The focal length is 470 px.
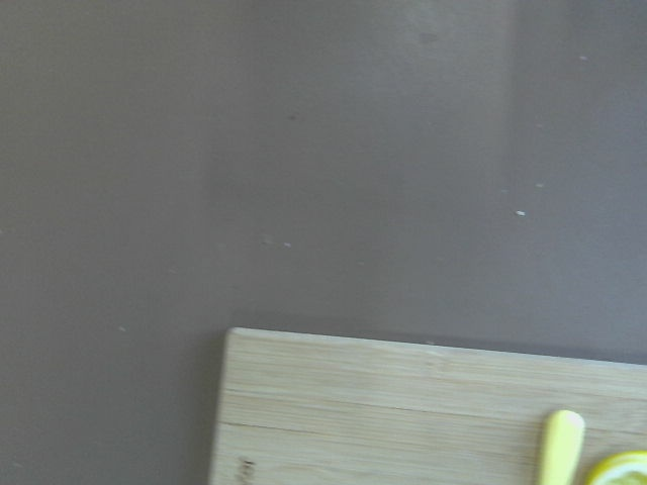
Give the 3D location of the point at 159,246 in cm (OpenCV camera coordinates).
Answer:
(-12.4, 0.4, 34.9)

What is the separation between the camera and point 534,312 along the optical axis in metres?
0.325

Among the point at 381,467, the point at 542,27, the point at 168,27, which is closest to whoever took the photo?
the point at 381,467

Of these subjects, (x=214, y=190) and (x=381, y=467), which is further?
(x=214, y=190)

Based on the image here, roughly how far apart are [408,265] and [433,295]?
0.027 m

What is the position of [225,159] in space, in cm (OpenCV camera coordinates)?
(-7.4, -6.1, 34.8)

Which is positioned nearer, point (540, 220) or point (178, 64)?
point (540, 220)

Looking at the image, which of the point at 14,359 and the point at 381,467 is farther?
the point at 14,359

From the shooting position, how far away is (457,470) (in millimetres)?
310

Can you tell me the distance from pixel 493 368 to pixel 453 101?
188 millimetres

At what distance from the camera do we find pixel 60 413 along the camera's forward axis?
1.145ft

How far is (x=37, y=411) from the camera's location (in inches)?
13.80

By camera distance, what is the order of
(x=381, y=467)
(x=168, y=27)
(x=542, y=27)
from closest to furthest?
1. (x=381, y=467)
2. (x=542, y=27)
3. (x=168, y=27)

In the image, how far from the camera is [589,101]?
1.079 ft

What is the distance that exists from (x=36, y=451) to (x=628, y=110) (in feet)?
1.629

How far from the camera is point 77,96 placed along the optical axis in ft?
1.177

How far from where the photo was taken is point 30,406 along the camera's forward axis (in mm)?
351

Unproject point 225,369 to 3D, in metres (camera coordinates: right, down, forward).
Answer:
(-0.068, 0.089, 0.324)

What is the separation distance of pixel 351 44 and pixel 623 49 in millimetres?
192

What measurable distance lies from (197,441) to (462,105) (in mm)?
310

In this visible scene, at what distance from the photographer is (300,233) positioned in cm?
34.2

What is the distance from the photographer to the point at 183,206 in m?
0.349

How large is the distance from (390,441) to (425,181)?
0.181 meters
